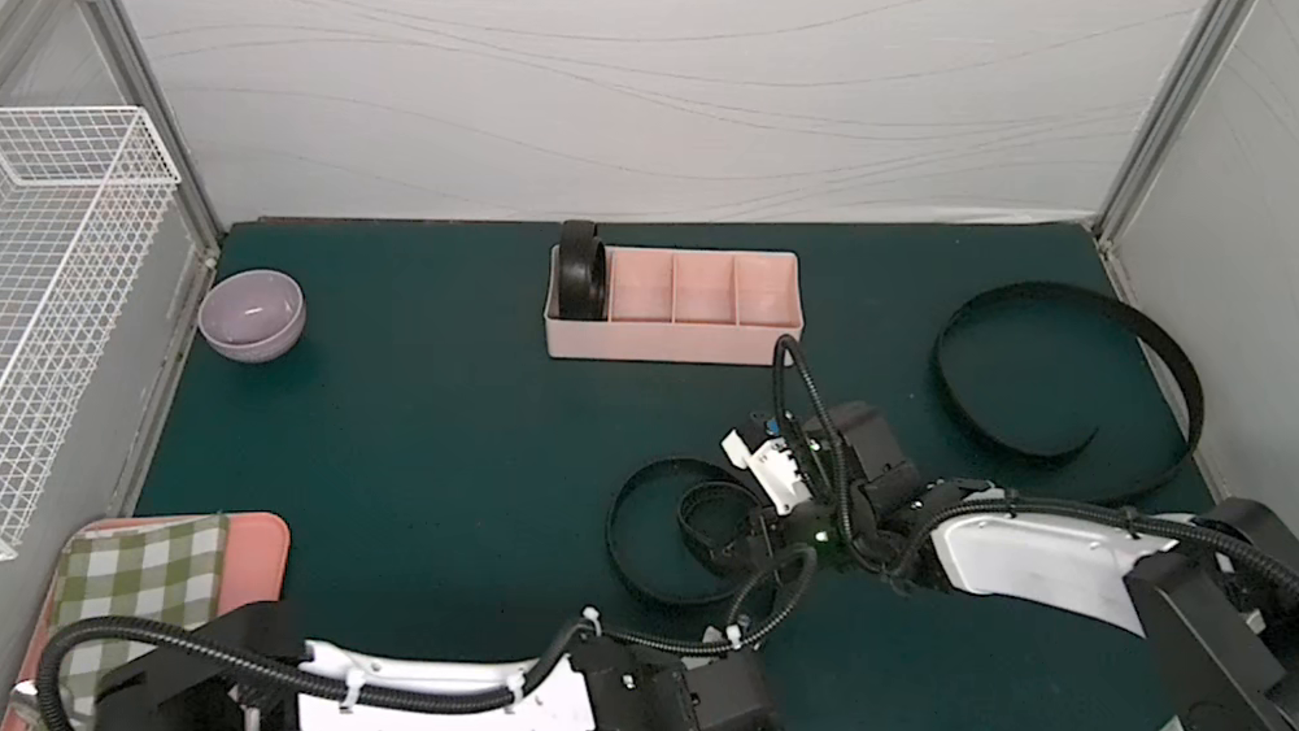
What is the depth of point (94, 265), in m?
0.696
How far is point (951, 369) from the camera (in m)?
1.098
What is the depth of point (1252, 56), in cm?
101.5
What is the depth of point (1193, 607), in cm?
47.8
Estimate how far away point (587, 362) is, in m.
1.102
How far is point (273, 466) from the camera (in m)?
1.025
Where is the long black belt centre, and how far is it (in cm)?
(582, 270), 102.9 cm
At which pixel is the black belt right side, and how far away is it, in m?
(1182, 370), 1.078 m
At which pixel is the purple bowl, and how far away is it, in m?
(251, 316), 1.099 m
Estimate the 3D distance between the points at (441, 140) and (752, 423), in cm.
57.3
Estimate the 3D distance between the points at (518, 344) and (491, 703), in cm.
61.5
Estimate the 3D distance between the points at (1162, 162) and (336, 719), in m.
1.133
